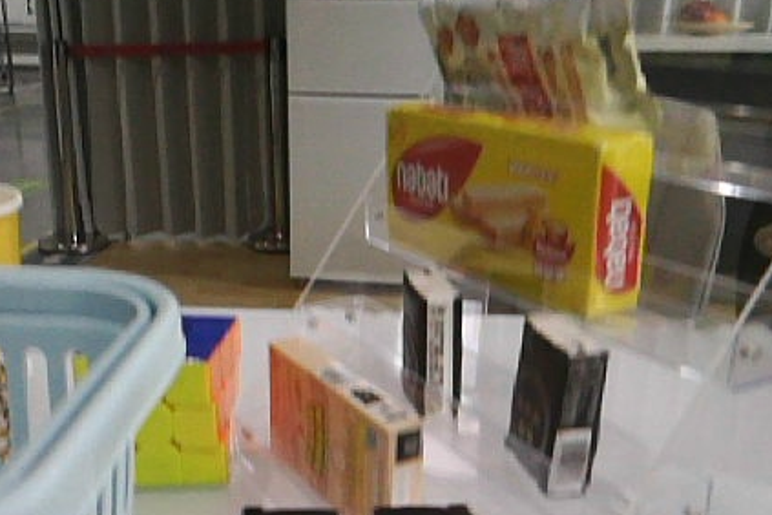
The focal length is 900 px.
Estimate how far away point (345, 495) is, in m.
0.545
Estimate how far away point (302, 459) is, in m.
0.592
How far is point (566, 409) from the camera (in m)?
0.430
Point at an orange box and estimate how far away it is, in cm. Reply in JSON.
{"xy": [342, 428], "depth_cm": 53.7}
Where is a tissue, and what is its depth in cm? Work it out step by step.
Position in the image: (559, 404)
Edges: (544, 493), (568, 327)
Apparent span = sqrt((568 - 544)^2 + (493 - 327)^2) = 168 px
Actual span: about 8.2 cm
Distance = focal length * actual span / apparent span = 900 * 8.2 / 168 = 43.9 cm
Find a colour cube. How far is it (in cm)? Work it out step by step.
Position in the image: (190, 404)
Edges: (181, 486), (197, 315)
Apparent span = sqrt((197 - 181)^2 + (486 - 315)^2) = 172 px
Actual span: about 11.8 cm
Distance = focal length * actual span / apparent span = 900 * 11.8 / 172 = 61.7 cm
